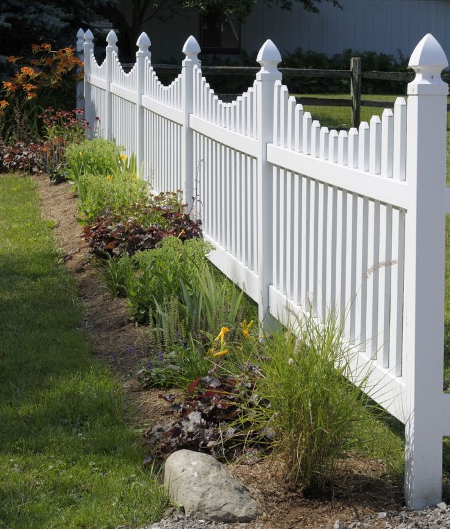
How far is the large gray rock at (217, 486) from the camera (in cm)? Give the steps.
Opposite edges: (163, 479), (259, 508)
Actual size ~ 37.6 cm
Size in pixels = sqrt((259 - 163)**2 + (508 - 479)**2) = 100 px
Focal length ~ 820 px
Depth = focal length * actual size / size in pixels = 820 * 37.6 / 100 = 308.3 cm
